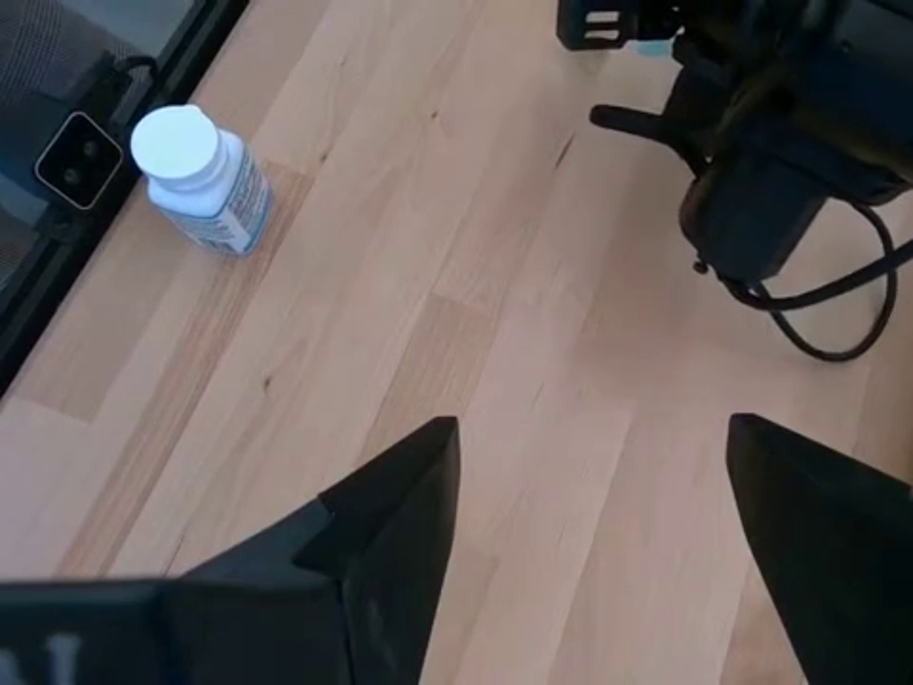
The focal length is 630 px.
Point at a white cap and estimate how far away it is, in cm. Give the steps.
Location: (174, 141)
Edges: (132, 143), (219, 143)
Apparent size = 219 - 132 = 87 px
Real size ≈ 4.0 cm
Distance = focal length * real size / apparent size = 630 * 4.0 / 87 = 29.0 cm
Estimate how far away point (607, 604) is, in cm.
35.1
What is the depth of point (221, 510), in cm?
33.8
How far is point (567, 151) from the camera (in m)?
0.416
